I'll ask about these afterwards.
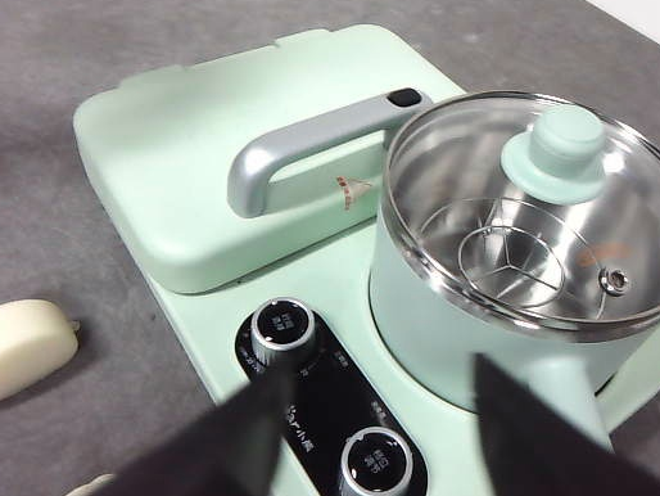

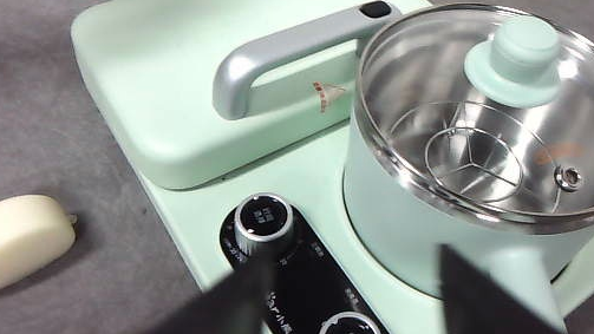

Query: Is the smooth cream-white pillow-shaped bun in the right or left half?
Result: left
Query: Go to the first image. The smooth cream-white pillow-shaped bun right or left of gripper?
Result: left
